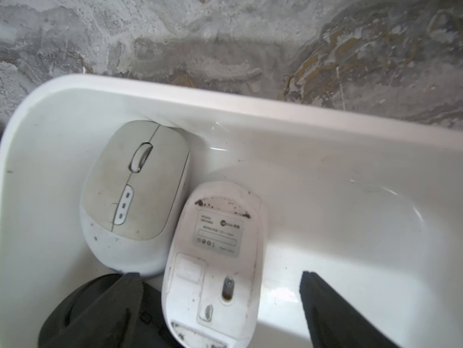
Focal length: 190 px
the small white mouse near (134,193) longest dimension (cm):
9
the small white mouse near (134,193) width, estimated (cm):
6
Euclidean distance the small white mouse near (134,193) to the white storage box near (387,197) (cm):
15
